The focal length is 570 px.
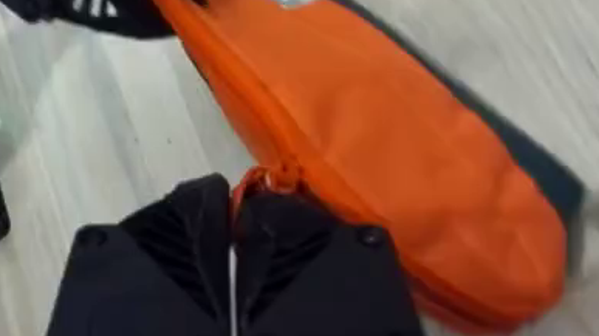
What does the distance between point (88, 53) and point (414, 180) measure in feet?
0.912

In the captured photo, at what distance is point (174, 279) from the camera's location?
0.422 ft

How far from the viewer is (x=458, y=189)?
8.08 inches

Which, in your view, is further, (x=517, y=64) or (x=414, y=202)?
(x=517, y=64)

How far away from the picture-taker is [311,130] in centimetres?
21.3

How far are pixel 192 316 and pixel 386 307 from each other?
0.041 m

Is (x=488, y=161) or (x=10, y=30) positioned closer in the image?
(x=488, y=161)

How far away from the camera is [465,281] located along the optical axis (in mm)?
204

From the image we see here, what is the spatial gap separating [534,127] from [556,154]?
0.014 m

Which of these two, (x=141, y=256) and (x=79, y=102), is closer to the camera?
(x=141, y=256)

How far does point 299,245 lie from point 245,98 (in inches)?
3.37

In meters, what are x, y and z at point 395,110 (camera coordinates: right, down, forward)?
(0.035, -0.022, 0.217)

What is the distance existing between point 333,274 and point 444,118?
11.9 cm

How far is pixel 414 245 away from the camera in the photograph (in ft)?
0.693

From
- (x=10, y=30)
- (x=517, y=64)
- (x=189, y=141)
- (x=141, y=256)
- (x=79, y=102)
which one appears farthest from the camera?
(x=10, y=30)

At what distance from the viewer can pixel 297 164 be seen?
0.213m

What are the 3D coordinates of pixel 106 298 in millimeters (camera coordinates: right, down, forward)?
(-43, 29, 122)

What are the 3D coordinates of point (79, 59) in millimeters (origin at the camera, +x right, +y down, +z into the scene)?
(-159, -79, 392)

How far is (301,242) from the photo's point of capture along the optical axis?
14.5cm

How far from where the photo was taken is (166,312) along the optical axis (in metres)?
0.119

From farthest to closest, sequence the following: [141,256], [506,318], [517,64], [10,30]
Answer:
[10,30] > [517,64] > [506,318] > [141,256]

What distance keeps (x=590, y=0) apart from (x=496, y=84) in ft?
0.159

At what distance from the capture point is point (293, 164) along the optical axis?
0.699ft
